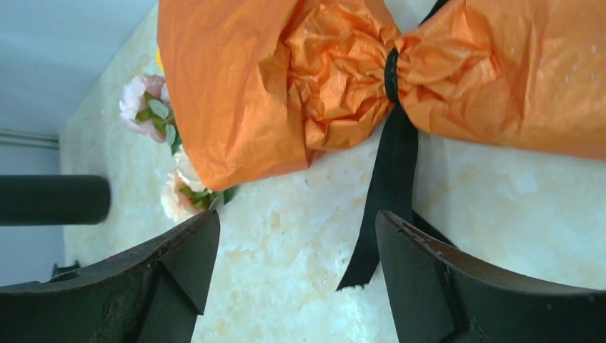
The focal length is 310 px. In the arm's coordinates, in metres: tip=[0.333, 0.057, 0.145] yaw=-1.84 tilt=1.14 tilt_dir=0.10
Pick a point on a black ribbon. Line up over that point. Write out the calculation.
Black ribbon: pixel (390, 189)
Going straight down, the gripper lands at: (397, 217)
Offset right in the picture ≈ 0.003 m
Offset up in the picture ≈ 0.022 m
Picture right, in the arm's axes = (cos(yaw), sin(yaw)) = (cos(-1.84), sin(-1.84)) = (-0.266, -0.964)
Picture up, in the arm's axes = (-sin(yaw), cos(yaw)) = (0.964, -0.266)
Move = offset right · picture right + offset up · picture up = 0.003 · (-0.266, -0.964) + 0.022 · (0.964, -0.266) = (0.020, -0.009) m
Target = tip + move = (0.333, 0.057) + (0.020, -0.009) = (0.353, 0.048) m
Distance to move = √(0.020² + (-0.009)²) = 0.022 m
Lined up before moving (within 0.02 m)? 0.022 ≥ 0.02, so no
